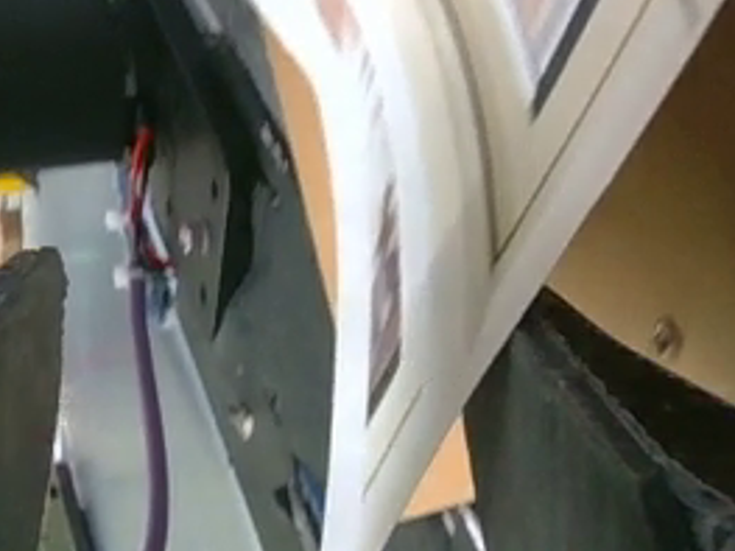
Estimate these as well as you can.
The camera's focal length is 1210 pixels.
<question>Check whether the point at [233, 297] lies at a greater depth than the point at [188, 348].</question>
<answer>no</answer>
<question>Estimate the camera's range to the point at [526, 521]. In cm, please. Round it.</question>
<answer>The point at [526, 521] sits about 11 cm away.</answer>
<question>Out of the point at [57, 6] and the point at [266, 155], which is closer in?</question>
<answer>That would be the point at [266, 155].</answer>
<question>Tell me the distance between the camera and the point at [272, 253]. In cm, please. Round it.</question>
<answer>Estimated at 31 cm.</answer>
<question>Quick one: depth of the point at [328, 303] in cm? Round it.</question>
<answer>28 cm or so.</answer>
